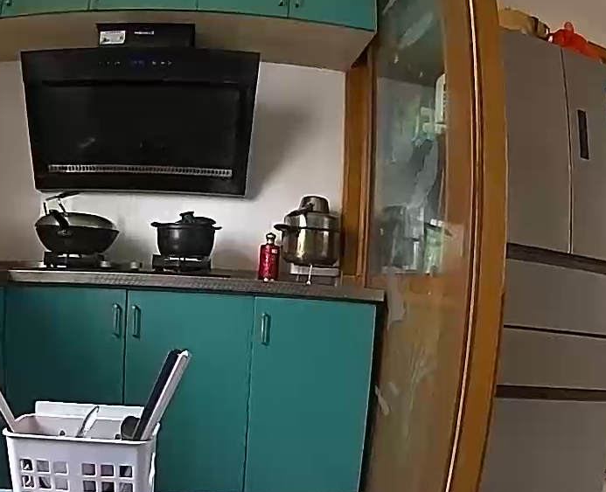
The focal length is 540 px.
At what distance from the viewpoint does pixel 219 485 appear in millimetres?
1731

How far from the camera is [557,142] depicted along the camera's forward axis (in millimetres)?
1872

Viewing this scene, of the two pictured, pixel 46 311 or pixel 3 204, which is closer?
pixel 46 311

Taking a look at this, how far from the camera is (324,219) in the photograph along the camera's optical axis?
87.71 inches

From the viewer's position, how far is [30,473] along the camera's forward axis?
0.422 metres

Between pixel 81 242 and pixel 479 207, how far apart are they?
135.7 cm

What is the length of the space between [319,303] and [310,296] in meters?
0.039

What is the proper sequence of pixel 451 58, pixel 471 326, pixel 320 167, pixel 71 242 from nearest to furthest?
pixel 471 326 → pixel 451 58 → pixel 71 242 → pixel 320 167

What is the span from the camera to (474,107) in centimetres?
131.7

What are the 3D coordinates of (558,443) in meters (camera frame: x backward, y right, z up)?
(-1.793, 0.998, -0.690)

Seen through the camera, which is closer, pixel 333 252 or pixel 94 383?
pixel 94 383

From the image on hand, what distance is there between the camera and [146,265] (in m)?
2.177

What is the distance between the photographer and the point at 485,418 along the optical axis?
1.390m

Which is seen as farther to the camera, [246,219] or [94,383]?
[246,219]

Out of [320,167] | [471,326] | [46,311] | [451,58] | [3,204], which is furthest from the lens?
[320,167]

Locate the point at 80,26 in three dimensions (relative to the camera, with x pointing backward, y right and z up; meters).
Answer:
(-1.942, -0.849, 0.938)

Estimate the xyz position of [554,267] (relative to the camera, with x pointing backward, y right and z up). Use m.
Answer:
(-1.837, 0.928, -0.039)

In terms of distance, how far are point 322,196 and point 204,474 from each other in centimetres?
130.9

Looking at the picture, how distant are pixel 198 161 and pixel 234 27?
58.0 centimetres

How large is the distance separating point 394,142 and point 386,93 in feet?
0.756

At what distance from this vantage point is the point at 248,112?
2.090 m

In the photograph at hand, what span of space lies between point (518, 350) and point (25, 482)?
5.672 feet

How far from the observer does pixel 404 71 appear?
6.028 ft
